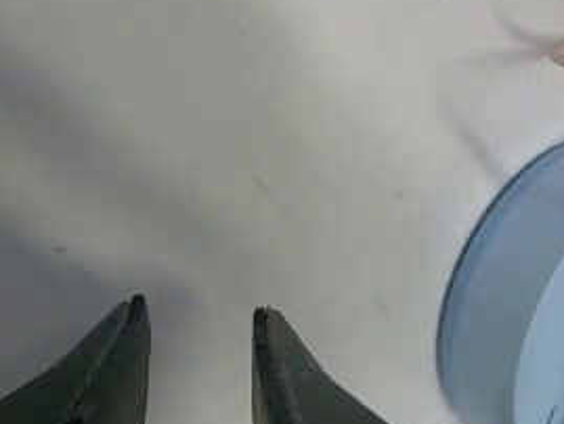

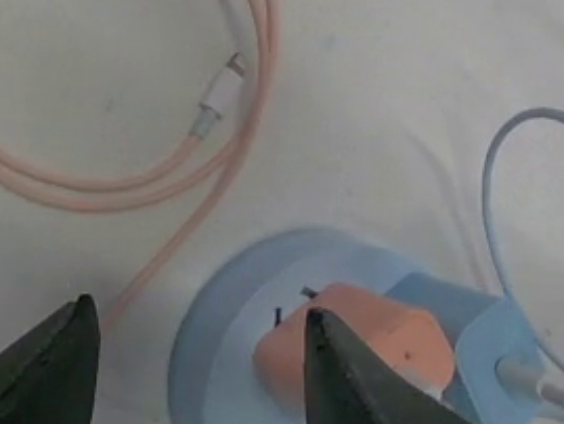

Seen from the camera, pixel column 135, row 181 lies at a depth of twenty-five centimetres.
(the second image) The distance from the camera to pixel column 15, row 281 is twenty-four centimetres.
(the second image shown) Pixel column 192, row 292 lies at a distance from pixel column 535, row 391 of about eleven centimetres.
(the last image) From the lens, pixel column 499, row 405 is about twenty-five centimetres away.
